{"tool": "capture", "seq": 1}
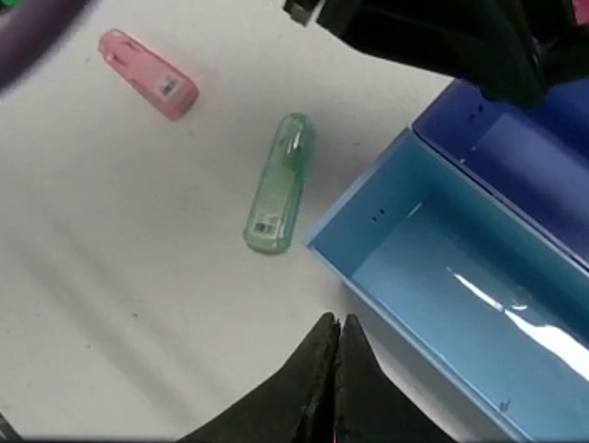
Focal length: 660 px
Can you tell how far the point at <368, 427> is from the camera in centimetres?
8.3 centimeters

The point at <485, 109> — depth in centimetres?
34.7 centimeters

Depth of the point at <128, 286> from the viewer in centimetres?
41.8 centimeters

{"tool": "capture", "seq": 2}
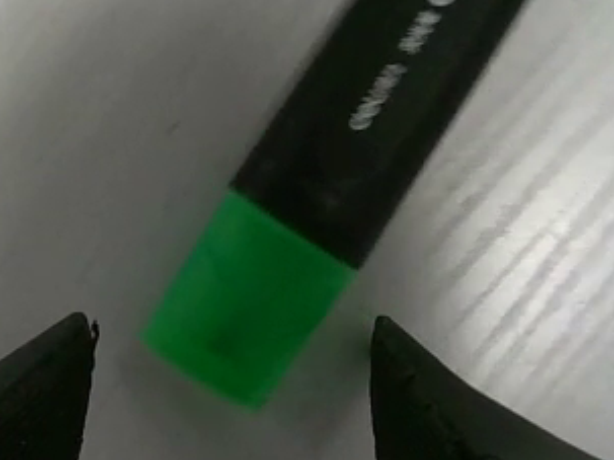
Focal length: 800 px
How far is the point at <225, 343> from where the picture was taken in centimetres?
13.8 centimeters

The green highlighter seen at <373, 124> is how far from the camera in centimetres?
13.4 centimeters

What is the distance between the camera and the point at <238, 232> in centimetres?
13.7 centimeters

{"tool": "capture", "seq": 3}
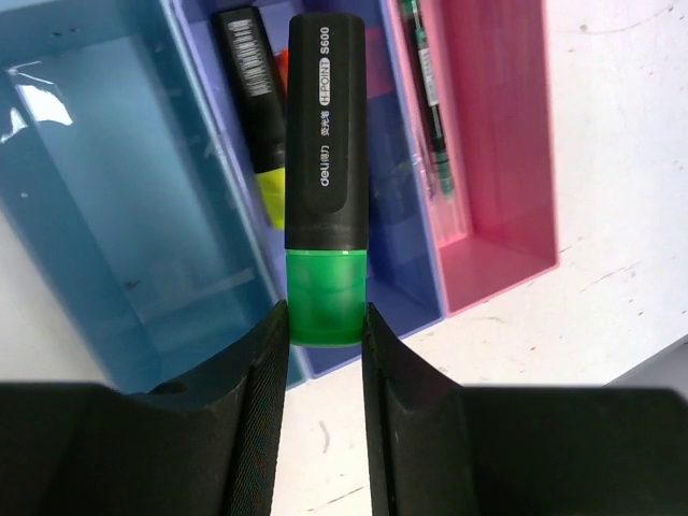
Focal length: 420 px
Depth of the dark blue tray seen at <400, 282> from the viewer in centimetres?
24.2 centimeters

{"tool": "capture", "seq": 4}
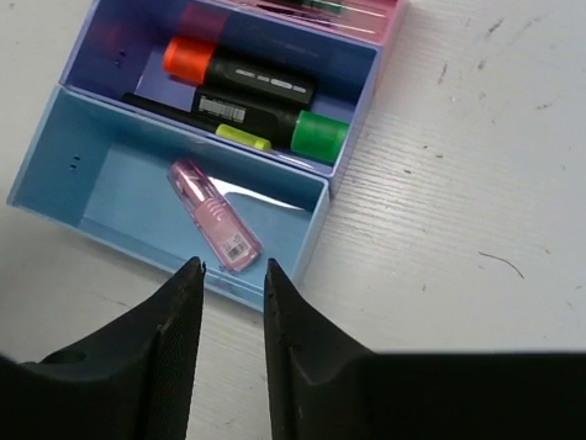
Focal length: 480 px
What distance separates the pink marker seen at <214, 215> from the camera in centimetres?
30.8 centimeters

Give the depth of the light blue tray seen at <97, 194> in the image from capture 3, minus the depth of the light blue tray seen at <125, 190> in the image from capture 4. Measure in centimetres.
-12.7 centimeters

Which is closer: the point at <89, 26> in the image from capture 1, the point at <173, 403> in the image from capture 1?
the point at <173, 403> in the image from capture 1

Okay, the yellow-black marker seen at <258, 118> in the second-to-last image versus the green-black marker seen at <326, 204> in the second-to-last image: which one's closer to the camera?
the green-black marker

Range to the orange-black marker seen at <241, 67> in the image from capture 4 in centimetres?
31.4 centimeters

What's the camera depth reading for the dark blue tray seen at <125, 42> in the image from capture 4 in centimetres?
30.4 centimeters

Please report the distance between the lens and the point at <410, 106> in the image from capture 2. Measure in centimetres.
13.4 centimeters

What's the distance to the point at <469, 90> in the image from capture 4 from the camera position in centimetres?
31.8 centimeters

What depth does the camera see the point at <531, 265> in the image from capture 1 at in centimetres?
32.7 centimeters

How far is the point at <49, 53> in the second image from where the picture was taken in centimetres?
14.9 centimeters

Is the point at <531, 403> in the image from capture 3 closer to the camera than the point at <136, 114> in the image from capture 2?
yes

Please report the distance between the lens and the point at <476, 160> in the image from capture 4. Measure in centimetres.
31.2 centimeters

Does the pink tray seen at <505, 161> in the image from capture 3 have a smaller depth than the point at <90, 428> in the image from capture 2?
no

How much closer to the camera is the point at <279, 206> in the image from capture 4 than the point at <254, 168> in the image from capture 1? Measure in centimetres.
9.9 centimeters

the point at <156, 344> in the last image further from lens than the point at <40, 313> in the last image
no

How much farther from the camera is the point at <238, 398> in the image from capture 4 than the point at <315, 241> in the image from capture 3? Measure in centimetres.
18.3 centimeters

